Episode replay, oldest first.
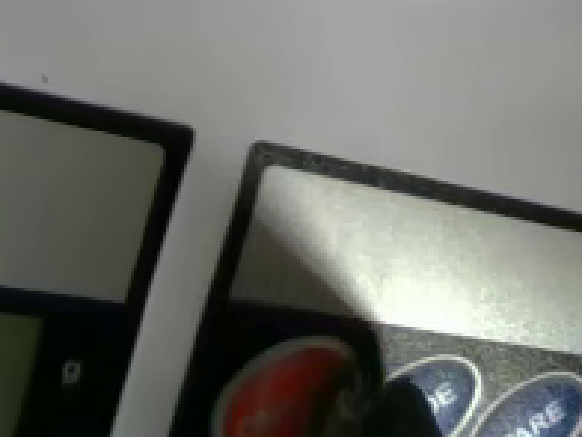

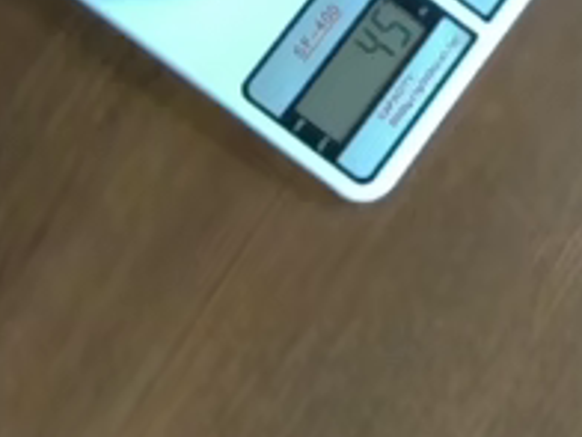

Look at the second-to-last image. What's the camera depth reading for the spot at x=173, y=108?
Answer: 0.088 m
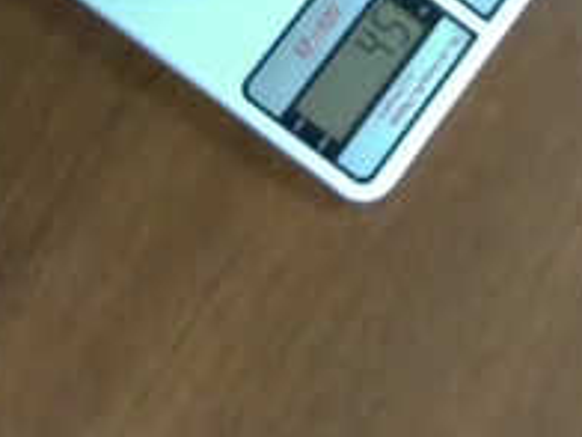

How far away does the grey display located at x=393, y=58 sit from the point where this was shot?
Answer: 0.336 m
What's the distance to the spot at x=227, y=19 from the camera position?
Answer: 0.336 m
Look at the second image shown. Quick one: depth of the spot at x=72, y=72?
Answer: 0.363 m
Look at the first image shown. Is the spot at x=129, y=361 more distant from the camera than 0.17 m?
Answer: No
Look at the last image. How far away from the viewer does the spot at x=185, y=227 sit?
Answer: 0.355 m
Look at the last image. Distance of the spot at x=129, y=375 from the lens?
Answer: 0.352 m
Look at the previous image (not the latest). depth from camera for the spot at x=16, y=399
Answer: 0.355 m
